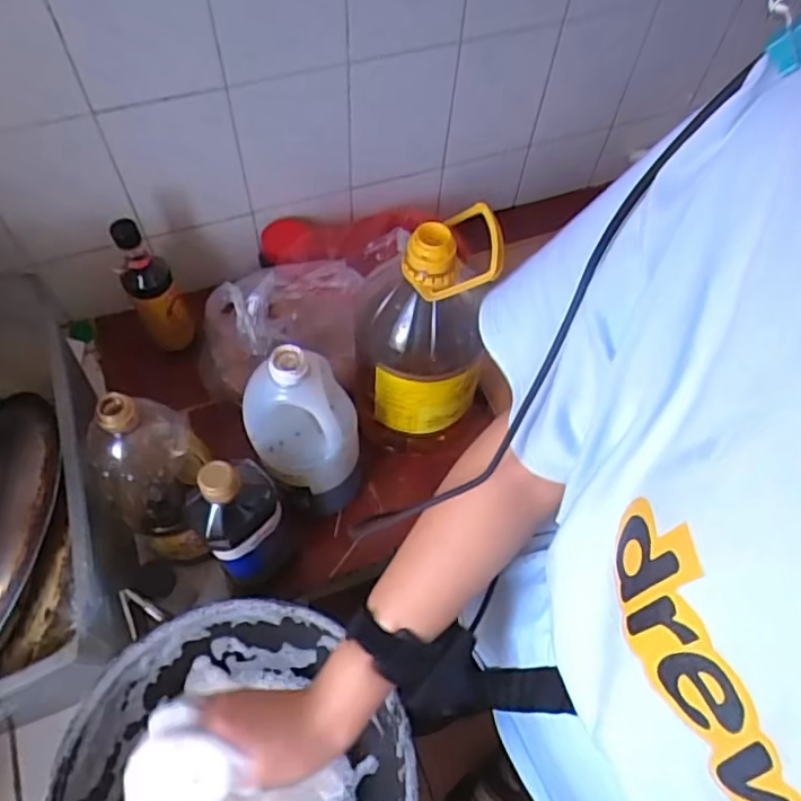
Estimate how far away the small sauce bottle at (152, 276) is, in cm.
81.1
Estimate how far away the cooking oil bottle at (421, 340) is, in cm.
72.1
